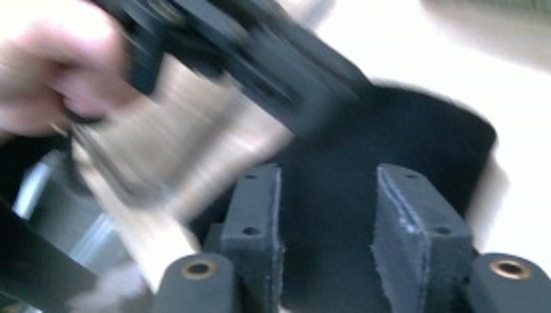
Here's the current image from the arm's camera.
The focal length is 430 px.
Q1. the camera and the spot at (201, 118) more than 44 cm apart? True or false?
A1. false

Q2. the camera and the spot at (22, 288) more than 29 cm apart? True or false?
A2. true

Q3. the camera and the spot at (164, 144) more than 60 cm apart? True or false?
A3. false

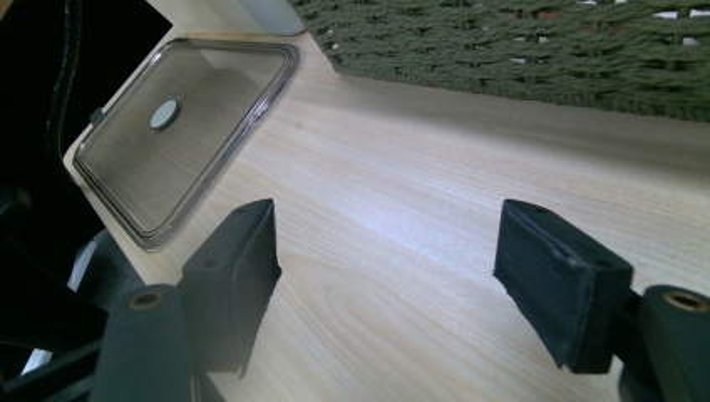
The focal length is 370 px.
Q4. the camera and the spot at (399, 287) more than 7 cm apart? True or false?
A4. true

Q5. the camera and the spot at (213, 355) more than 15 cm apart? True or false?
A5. false

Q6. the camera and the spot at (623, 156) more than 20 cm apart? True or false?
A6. false

